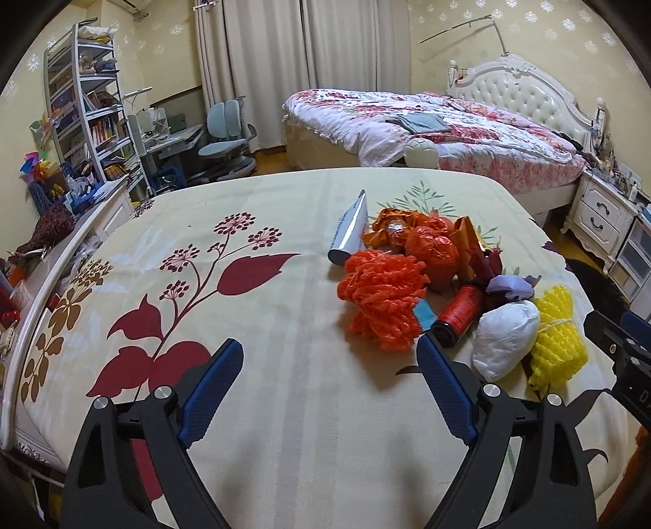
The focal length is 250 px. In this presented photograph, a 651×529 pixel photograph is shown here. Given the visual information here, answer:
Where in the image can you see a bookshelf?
[94,110]

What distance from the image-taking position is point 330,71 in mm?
2111

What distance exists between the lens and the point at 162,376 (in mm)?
155

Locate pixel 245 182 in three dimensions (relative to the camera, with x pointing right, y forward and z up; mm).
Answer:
(-145, 411, 162)

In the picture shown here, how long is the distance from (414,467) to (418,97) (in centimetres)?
263.5

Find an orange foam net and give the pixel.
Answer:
[381,299]

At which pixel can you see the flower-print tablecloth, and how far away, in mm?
(285, 285), 219 mm

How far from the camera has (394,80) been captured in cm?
235.3

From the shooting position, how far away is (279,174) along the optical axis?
421 mm

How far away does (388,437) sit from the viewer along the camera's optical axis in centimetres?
12.1

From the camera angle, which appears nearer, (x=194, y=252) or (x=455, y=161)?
(x=194, y=252)

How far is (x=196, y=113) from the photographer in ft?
6.614

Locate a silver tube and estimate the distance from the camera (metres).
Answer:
(350, 232), 0.222 metres

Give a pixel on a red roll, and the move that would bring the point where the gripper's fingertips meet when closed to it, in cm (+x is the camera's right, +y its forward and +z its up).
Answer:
[460,315], offset (9.2, 2.2, 0.6)

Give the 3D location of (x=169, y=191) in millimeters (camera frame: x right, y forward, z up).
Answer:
(-1120, 1445, 584)

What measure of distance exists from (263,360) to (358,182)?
30.0 centimetres

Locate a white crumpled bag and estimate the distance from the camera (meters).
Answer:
(505, 340), 0.123 meters

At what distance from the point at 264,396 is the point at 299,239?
0.170m

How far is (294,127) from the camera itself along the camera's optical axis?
5.247ft

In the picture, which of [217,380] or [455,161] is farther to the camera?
[455,161]

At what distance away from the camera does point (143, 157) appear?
139.9 centimetres

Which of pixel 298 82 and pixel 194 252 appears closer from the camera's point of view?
pixel 194 252

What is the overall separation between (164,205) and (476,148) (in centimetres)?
87.9
